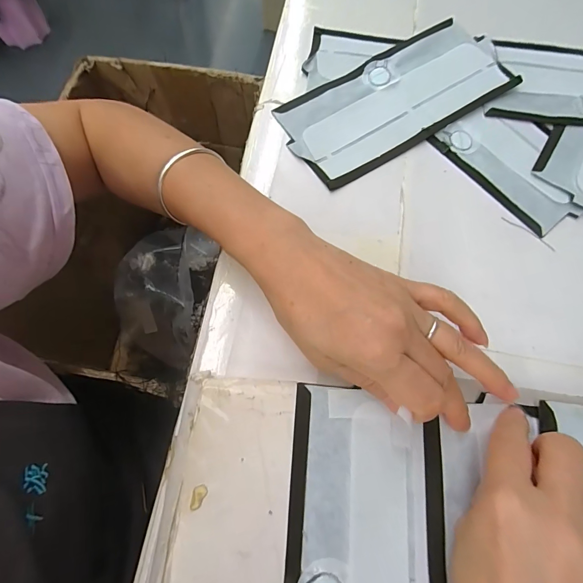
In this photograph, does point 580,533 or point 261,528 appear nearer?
point 580,533

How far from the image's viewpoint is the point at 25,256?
23.0 cm

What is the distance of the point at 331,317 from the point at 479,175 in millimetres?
233

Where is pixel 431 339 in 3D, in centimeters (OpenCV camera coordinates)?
(8.4, 2.8, 20.5)

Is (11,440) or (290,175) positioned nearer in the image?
(11,440)

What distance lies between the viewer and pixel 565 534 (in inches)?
5.79

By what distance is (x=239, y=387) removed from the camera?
235 mm

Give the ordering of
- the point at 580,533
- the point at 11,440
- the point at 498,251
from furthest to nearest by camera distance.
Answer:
the point at 498,251 > the point at 11,440 > the point at 580,533

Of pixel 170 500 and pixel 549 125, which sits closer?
pixel 170 500

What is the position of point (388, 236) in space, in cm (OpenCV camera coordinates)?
(8.5, -4.8, 30.3)

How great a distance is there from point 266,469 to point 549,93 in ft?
1.433

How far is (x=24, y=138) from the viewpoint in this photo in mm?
225

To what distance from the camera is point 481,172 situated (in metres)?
0.325

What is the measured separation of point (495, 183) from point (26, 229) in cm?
38.2

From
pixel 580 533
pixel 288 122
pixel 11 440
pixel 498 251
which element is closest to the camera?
pixel 580 533

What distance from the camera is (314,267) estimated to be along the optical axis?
8.44 inches

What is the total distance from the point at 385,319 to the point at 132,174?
21.9 centimetres

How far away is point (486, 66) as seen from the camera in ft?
1.150

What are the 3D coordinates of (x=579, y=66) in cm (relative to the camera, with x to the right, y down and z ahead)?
(30.5, -23.9, 36.4)

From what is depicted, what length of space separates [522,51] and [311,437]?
0.441 meters

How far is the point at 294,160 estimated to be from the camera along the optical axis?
326mm

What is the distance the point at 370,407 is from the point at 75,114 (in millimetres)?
316

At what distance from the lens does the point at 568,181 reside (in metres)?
0.319
